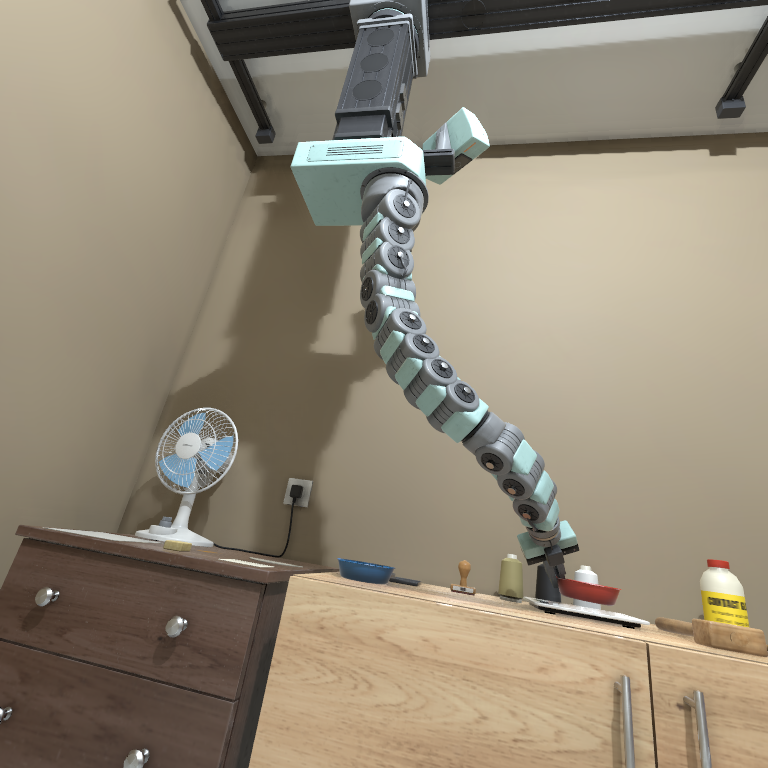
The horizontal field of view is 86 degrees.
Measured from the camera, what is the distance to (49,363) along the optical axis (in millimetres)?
1130

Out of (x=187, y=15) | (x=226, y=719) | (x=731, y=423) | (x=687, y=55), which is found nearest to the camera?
(x=226, y=719)

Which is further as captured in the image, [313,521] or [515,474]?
[313,521]

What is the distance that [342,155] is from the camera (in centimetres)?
100.0

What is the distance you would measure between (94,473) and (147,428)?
9.35 inches

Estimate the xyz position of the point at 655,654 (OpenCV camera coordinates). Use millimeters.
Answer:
(416, 414, 630)

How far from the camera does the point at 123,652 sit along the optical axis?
0.772 metres

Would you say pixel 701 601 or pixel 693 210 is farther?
pixel 693 210

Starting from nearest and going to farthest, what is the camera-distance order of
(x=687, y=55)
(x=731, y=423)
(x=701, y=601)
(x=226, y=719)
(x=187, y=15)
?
(x=226, y=719), (x=701, y=601), (x=731, y=423), (x=687, y=55), (x=187, y=15)

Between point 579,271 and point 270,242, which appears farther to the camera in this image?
point 270,242

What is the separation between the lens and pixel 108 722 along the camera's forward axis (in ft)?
2.394

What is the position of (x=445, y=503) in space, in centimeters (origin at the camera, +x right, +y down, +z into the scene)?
(18.7, 36.3, 125.1)

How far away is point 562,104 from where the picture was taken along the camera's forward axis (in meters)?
1.618

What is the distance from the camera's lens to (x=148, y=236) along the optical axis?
1430 mm

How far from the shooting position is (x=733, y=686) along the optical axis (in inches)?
23.66

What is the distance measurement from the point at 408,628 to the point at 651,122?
200.0 centimetres

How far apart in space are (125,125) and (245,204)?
0.648 m

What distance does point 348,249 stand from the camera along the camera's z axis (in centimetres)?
171.7

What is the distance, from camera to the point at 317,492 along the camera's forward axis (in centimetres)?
133.0

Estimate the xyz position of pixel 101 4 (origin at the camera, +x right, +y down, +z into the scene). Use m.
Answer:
(-0.823, -1.105, 1.199)

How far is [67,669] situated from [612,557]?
126.9 cm

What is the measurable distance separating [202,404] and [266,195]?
1.048 m

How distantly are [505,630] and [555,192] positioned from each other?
1.603 meters
